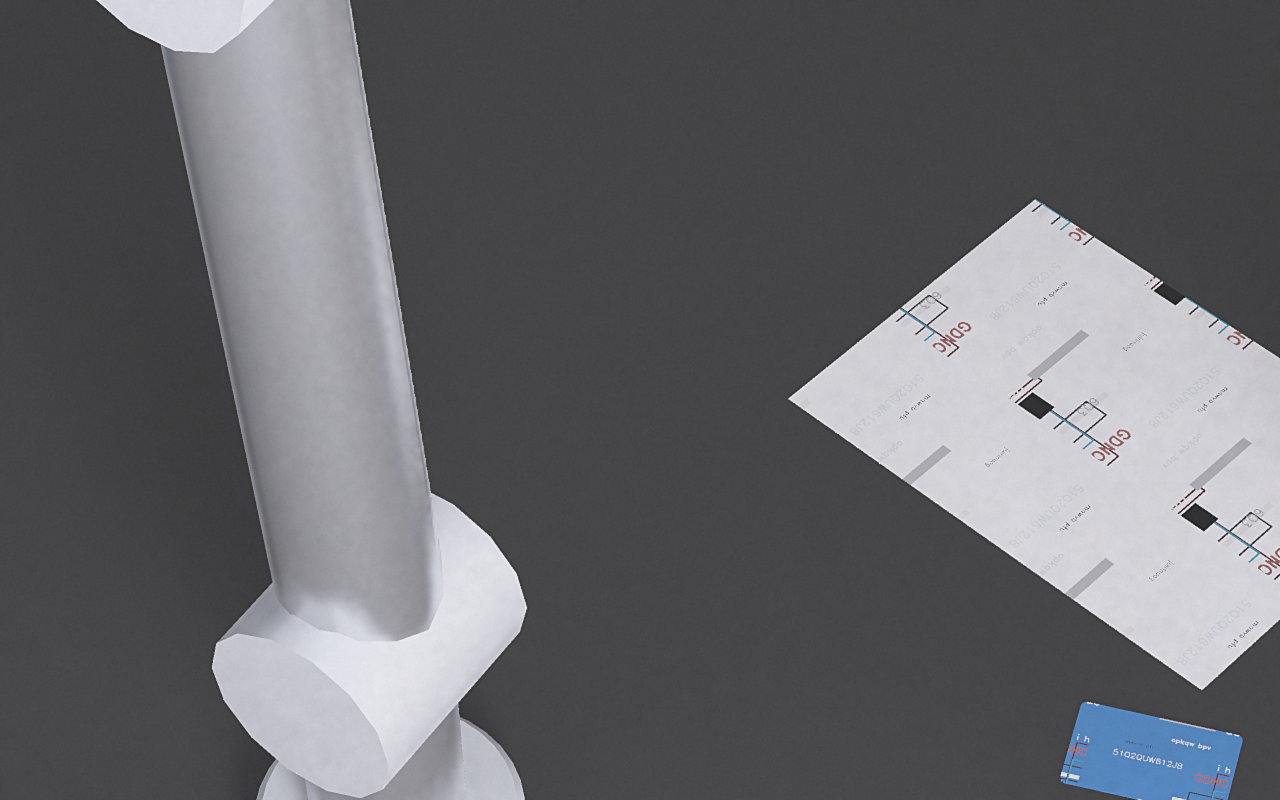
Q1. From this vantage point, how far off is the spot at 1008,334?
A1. Around 2.49 meters.

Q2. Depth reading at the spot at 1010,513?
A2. Around 2.40 meters.

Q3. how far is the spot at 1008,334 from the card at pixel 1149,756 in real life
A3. Around 0.30 meters.

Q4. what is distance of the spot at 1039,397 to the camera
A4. Around 2.46 meters.

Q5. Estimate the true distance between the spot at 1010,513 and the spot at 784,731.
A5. Around 0.19 meters.

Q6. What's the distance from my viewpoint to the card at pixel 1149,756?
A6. Around 2.29 meters.

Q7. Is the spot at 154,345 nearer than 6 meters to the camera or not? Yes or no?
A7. Yes.

